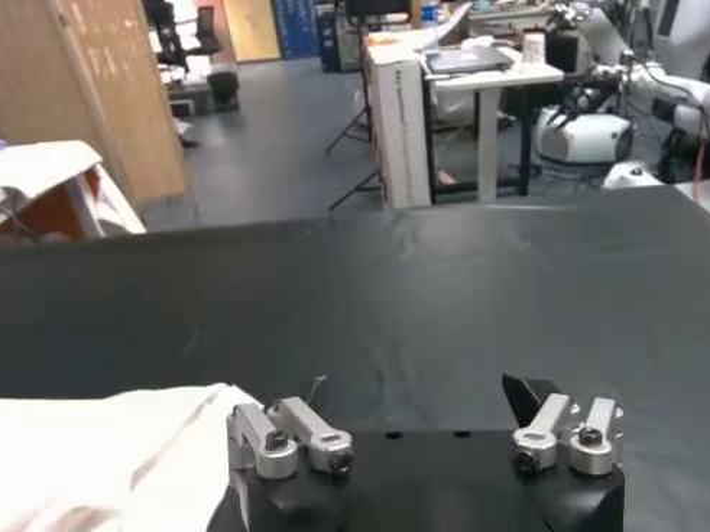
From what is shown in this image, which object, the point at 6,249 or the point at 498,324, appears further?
the point at 6,249

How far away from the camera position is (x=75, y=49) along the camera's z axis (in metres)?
1.995

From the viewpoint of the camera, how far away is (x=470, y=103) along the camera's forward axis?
3455mm

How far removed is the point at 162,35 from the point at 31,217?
508.3 centimetres

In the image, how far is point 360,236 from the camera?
62.9 cm

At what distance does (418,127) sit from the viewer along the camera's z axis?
131.3 cm

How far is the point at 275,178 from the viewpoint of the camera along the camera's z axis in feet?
10.460

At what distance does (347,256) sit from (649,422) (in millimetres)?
367

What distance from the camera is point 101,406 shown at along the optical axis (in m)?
0.381

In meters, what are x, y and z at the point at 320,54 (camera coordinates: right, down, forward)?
(-0.458, -2.890, 6.578)

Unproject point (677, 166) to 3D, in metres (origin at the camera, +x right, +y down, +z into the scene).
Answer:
(1.310, -0.403, 1.821)

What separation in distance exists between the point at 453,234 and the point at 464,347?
0.209 m

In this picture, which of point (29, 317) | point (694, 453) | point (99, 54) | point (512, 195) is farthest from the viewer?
point (512, 195)

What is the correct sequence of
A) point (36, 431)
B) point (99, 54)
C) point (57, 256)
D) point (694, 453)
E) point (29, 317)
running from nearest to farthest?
point (694, 453), point (36, 431), point (29, 317), point (57, 256), point (99, 54)

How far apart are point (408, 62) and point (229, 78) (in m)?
4.308

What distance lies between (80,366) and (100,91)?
2066 millimetres

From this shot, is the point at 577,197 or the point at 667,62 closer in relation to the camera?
the point at 577,197

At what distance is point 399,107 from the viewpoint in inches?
50.63

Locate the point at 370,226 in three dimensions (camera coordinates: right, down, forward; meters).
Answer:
(0.023, -0.054, 0.649)

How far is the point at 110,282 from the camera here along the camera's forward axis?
609mm

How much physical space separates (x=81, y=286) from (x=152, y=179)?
2158mm

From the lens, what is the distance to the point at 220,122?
464.0 cm

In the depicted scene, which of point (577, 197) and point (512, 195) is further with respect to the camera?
point (512, 195)
